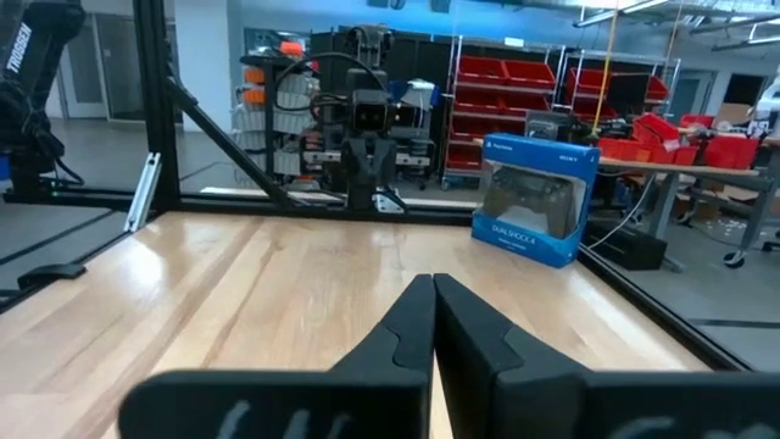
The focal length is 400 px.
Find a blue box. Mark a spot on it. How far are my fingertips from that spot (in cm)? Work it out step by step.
Where the fingertips would meet: pixel (431, 287), depth ≈ 10.9 cm
Blue box: pixel (540, 171), depth ≈ 57.9 cm
Forward = object depth - fingertip depth = 57.9 - 10.9 = 47.0 cm
Right of the fingertips ≈ 20.6 cm
Down from the fingertips ≈ -9.0 cm
Distance = √(forward² + right² + down²) = √(47.0² + 20.6² + (-9.0)²) = 52.1 cm
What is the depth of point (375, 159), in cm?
51.5
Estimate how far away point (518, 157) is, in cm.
59.7
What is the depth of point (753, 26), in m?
4.08
